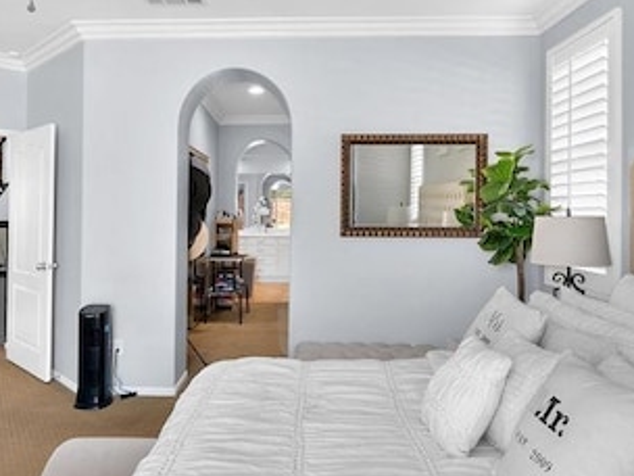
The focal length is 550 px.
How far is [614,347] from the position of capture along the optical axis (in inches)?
71.1

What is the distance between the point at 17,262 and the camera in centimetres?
439

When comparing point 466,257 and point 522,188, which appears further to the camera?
point 466,257

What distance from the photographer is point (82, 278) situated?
3926 millimetres

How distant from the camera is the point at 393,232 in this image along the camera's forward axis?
390 centimetres

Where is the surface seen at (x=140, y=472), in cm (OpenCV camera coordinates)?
(-46, 60, 141)

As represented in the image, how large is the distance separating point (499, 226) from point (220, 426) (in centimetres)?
232

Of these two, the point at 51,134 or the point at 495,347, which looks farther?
the point at 51,134

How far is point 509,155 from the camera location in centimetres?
330

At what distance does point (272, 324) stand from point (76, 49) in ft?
12.1

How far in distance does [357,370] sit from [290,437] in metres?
0.73

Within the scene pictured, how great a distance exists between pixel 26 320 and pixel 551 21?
4.42 m

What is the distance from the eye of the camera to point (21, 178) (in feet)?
14.0

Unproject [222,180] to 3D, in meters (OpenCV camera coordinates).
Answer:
(-1.50, -0.89, 8.43)

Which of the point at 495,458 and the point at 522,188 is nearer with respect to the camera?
the point at 495,458

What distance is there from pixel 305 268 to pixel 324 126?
100cm

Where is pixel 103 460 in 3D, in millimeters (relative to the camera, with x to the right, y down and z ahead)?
(-751, 770, 1897)

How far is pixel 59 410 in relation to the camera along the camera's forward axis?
3642 mm

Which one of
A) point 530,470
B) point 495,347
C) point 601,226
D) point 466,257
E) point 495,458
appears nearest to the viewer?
point 530,470

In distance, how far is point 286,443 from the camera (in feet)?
5.29

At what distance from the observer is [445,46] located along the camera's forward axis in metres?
3.85

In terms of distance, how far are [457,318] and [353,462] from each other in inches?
100

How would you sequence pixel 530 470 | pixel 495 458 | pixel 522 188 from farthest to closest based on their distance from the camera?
pixel 522 188
pixel 495 458
pixel 530 470
